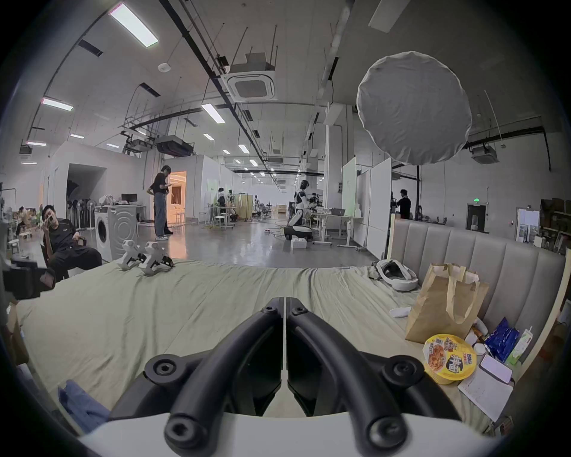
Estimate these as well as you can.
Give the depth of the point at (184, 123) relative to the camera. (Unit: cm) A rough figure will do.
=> 539
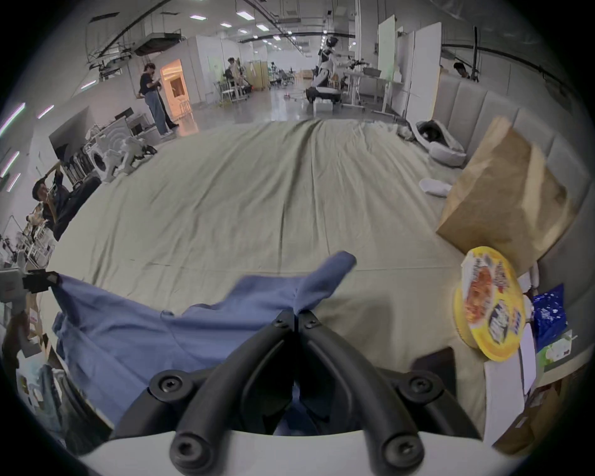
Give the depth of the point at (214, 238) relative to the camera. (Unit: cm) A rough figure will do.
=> 30
